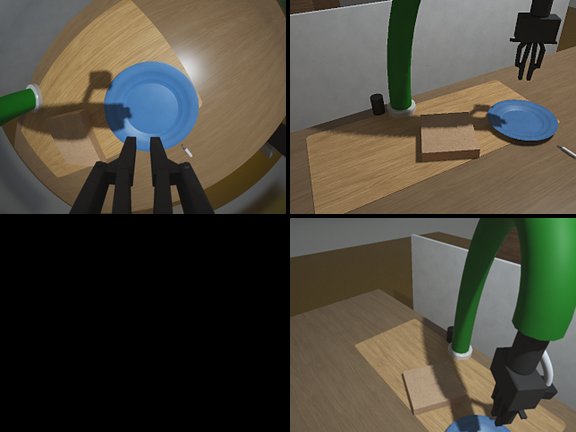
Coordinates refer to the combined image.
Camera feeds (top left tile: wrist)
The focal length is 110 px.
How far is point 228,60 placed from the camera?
19.0 cm

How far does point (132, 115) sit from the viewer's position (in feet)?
0.765

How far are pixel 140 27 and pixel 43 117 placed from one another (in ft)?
1.228

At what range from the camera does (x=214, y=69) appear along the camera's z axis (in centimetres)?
20.0

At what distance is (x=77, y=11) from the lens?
343 millimetres

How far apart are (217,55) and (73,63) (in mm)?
327

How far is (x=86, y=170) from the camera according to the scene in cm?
31.0

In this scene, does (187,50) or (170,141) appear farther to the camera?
(170,141)

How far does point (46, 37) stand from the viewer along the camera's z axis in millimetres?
337

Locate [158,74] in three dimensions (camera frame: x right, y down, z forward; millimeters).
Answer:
(28, -61, 199)

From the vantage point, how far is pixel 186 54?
0.642 feet

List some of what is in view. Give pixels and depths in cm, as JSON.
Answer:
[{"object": "plug", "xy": [187, 151], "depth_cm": 25.2}, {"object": "box", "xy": [75, 138], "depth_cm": 23.2}, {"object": "plate", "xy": [151, 104], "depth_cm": 22.5}]

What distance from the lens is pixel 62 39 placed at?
191mm

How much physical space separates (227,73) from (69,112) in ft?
1.312

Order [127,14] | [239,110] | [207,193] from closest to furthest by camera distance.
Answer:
1. [127,14]
2. [239,110]
3. [207,193]

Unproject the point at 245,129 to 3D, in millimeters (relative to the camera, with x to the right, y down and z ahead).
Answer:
(315, 70, 238)

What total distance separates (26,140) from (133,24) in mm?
652
